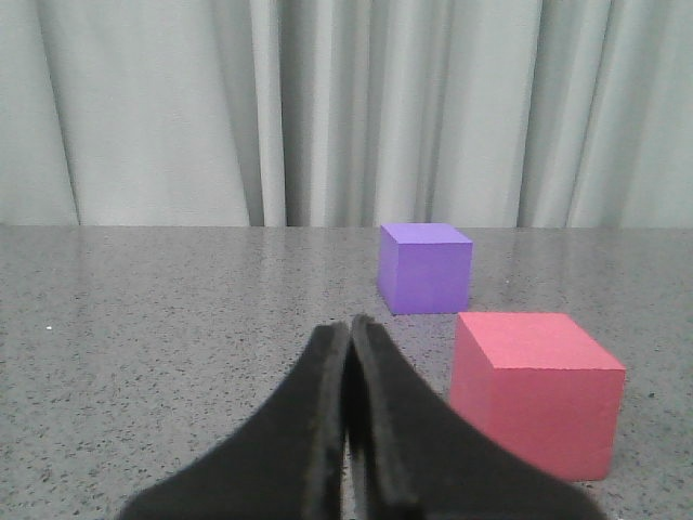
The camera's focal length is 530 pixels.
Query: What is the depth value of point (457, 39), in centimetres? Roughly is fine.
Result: 66 centimetres.
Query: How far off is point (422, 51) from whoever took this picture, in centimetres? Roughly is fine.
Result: 63 centimetres.
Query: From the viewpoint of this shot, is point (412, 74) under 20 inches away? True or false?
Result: False.
